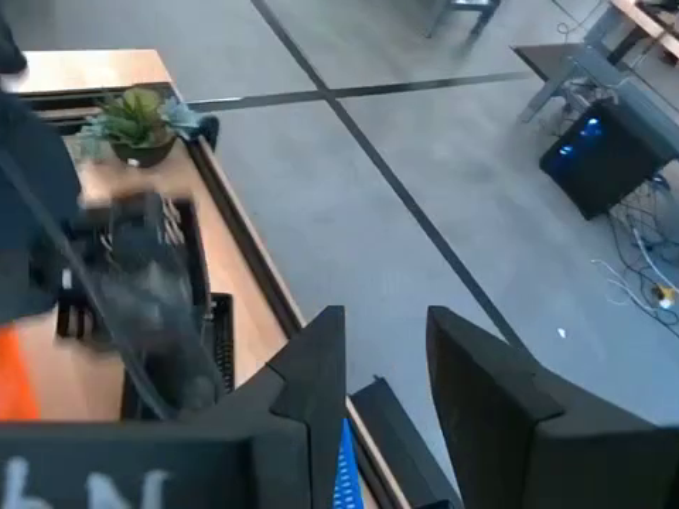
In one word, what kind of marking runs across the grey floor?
Lines

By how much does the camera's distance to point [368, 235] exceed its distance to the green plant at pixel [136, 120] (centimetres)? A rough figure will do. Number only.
133

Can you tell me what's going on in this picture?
A dark two-fingered gripper hovers near a wooden table holding a potted plant and black equipment, with a grey floor and a black computer tower beyond.

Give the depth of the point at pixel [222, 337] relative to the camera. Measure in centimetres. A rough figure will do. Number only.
55

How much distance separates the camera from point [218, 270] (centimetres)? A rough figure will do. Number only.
63

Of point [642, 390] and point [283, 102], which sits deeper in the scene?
point [283, 102]

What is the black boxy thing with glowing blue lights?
It looks like a desktop computer tower.

